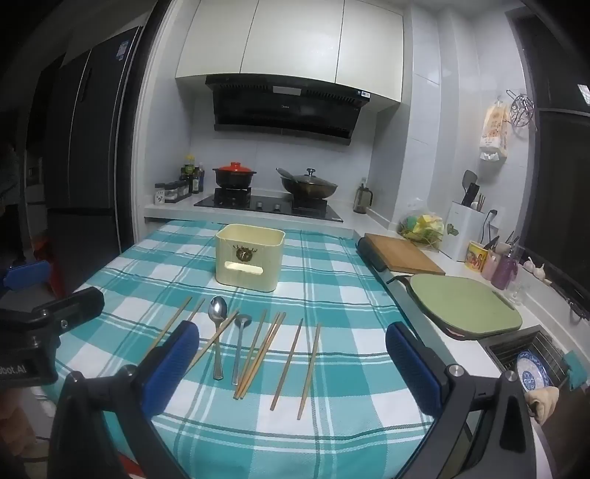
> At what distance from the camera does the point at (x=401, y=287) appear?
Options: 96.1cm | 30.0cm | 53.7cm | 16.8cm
53.7cm
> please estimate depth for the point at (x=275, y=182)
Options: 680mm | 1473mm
1473mm
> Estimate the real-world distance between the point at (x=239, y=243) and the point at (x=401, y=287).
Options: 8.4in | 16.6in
16.6in
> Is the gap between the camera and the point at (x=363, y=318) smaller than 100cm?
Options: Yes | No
Yes
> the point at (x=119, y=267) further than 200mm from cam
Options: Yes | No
Yes
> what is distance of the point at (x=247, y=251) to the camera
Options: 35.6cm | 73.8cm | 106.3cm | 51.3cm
51.3cm
